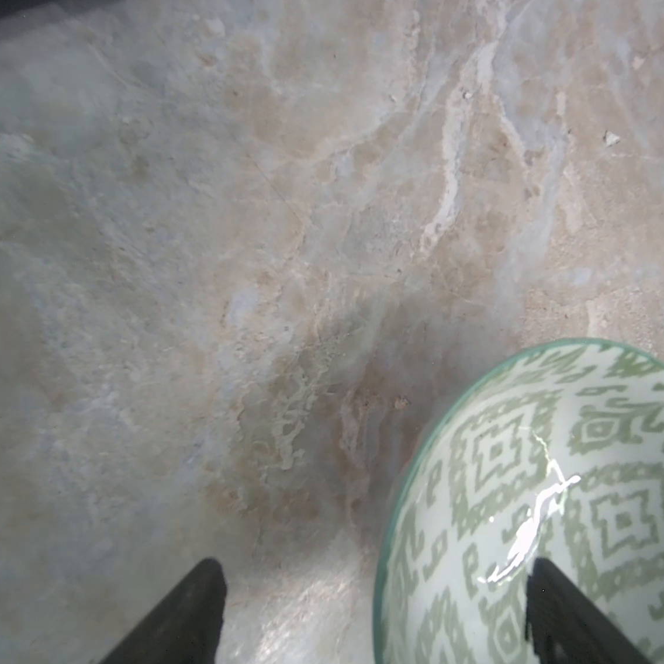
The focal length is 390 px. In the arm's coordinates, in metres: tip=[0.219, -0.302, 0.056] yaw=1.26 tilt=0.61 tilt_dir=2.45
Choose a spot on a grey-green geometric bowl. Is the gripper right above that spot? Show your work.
Grey-green geometric bowl: pixel (578, 460)
Where the gripper would land: (338, 519)
Offset right in the image ≈ 0.087 m
Offset up in the image ≈ 0.019 m
Image right, in the arm's axes = (cos(yaw), sin(yaw)) = (cos(1.26), sin(1.26)) = (0.306, 0.952)
Image up, in the arm's axes = (-sin(yaw), cos(yaw)) = (-0.952, 0.306)
Move = offset right · image right + offset up · image up = 0.087 · (0.306, 0.952) + 0.019 · (-0.952, 0.306) = (0.009, 0.089) m
Goal = tip + move = (0.219, -0.302) + (0.009, 0.089) = (0.228, -0.213) m
Length of the move = √(0.009² + 0.089²) = 0.089 m
Lined up (within 0.02 m)? 0.089 ≥ 0.02, so no
